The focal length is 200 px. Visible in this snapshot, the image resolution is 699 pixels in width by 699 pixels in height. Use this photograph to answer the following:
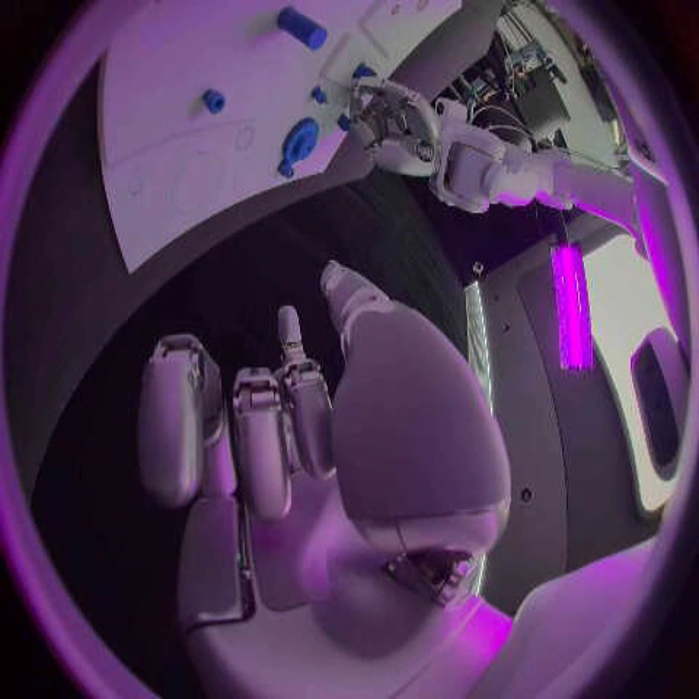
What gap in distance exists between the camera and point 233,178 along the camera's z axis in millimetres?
182

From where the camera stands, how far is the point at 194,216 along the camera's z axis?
16.9 cm

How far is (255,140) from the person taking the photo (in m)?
0.162
